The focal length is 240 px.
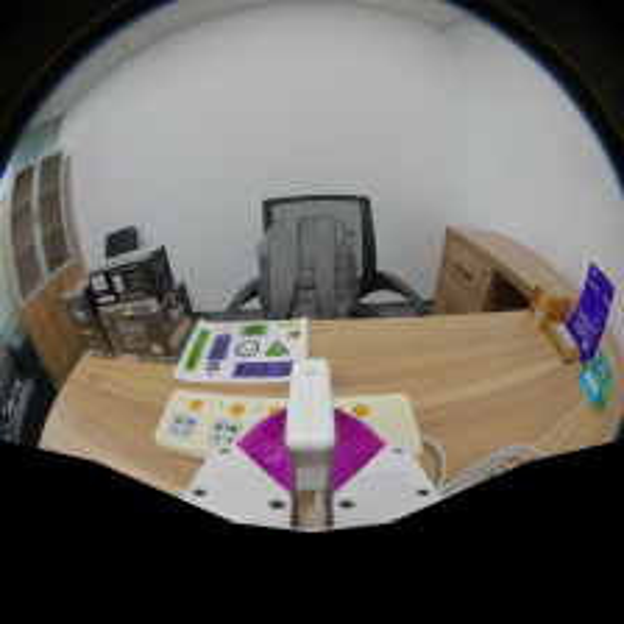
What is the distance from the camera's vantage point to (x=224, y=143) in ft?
3.489

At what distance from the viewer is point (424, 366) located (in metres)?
0.309

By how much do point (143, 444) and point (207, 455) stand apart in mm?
110

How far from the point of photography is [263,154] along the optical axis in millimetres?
1127

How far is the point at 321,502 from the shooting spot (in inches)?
5.80

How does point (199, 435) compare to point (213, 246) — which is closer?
point (199, 435)

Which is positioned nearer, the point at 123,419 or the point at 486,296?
the point at 123,419

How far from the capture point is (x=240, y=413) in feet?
0.735

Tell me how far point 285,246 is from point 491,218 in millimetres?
1314

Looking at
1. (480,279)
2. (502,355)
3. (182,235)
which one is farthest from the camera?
(182,235)

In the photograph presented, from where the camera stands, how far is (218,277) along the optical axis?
1.525 meters

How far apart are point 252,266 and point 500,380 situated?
1451 mm

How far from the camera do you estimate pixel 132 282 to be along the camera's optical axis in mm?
259

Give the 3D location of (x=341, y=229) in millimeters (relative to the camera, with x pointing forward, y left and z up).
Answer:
(771, -95, 268)

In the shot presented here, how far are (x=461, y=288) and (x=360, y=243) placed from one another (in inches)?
20.50

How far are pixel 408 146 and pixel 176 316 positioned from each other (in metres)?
1.468

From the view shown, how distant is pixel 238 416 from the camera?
0.221m

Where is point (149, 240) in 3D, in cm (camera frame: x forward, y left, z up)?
(133.1, 111.0, 47.6)

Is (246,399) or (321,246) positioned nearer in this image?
(246,399)

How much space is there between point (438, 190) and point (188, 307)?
154.3 cm

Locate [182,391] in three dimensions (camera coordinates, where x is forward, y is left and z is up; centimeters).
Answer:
(24.3, 15.0, -9.3)

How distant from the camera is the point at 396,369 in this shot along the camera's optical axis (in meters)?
0.310

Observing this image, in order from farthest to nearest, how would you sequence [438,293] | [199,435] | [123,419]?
1. [438,293]
2. [123,419]
3. [199,435]
